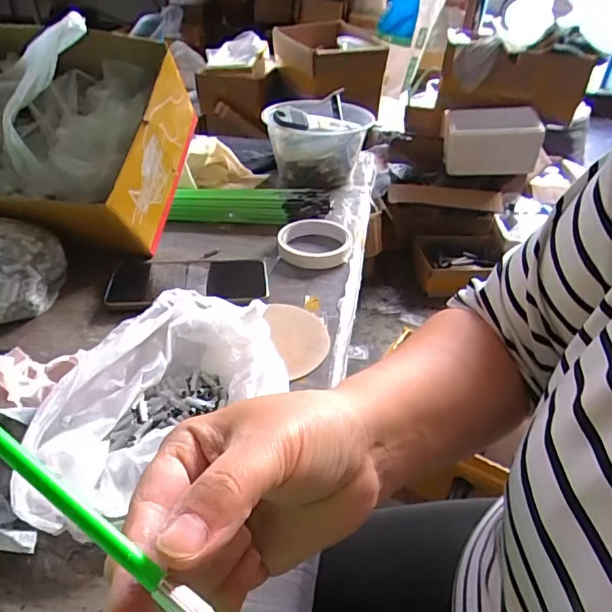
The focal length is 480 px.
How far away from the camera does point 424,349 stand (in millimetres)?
303

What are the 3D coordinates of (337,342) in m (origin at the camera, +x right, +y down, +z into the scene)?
(0.029, 0.034, 0.445)

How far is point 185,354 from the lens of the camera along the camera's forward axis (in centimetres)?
41.1

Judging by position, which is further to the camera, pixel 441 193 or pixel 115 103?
pixel 441 193

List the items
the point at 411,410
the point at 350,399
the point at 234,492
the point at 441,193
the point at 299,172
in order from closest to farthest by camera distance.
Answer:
the point at 234,492
the point at 350,399
the point at 411,410
the point at 299,172
the point at 441,193

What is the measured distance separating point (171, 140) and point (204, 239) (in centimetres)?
11.9

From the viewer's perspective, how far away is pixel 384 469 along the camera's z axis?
8.61 inches

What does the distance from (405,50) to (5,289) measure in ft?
6.206

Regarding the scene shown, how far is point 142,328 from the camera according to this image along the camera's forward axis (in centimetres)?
37.9

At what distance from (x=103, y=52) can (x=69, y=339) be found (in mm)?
300

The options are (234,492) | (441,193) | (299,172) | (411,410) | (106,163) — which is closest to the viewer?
(234,492)

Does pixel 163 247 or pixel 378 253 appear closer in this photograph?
pixel 163 247

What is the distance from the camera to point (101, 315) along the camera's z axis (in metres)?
0.469

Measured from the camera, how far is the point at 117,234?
50.9cm

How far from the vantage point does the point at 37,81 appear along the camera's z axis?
47.7cm

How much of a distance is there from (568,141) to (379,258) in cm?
120.5

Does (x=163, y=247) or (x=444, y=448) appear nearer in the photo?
(x=444, y=448)

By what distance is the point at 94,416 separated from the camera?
1.108 feet

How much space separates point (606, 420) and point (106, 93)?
538 mm

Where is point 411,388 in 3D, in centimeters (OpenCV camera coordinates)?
(5.5, 4.3, 24.9)

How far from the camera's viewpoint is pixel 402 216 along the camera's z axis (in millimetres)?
1652

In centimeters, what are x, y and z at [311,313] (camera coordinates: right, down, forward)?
(0.5, 0.7, 48.2)

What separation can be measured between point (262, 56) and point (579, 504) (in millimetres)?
1781
